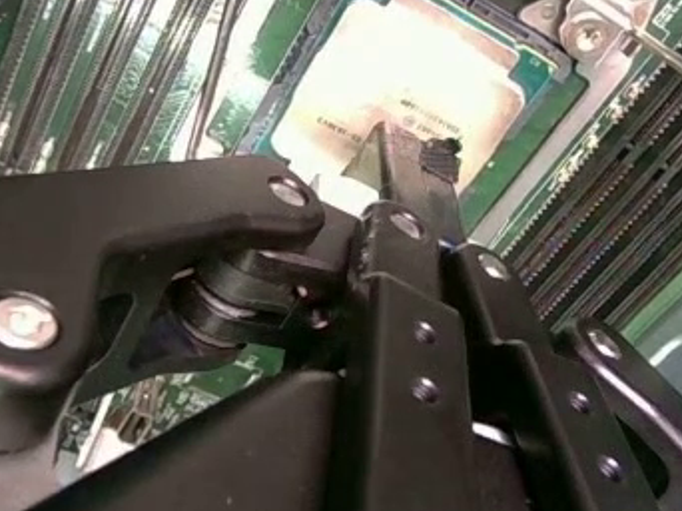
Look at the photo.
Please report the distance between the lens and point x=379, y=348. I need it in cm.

roughly 8.8 centimeters

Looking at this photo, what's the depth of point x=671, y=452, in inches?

roughly 4.2 inches

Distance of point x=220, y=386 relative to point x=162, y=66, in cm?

roughly 9.3 centimeters

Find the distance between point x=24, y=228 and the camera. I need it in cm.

roughly 8.1 centimeters

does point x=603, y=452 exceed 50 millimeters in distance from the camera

yes

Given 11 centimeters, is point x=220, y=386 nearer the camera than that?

no

